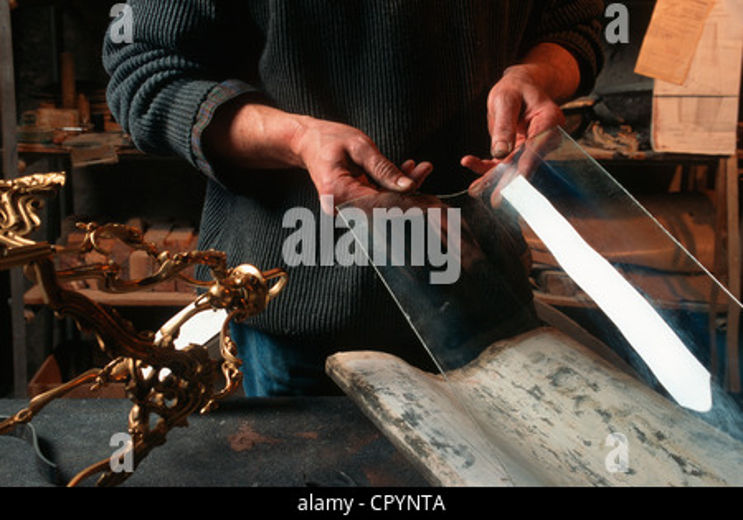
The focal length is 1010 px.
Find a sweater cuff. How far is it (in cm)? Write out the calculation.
Pixel: (208, 114)
Edges: (194, 164), (231, 80)
Size in the image = √((231 − 194)² + (164 − 80)²) = 92 px
Real size ≈ 9.5 cm
Depth = focal length × real size / size in the image = 1010 × 9.5 / 92 = 104.3 cm
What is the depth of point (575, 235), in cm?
100.4
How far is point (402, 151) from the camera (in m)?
1.09
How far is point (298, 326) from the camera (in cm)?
110.2
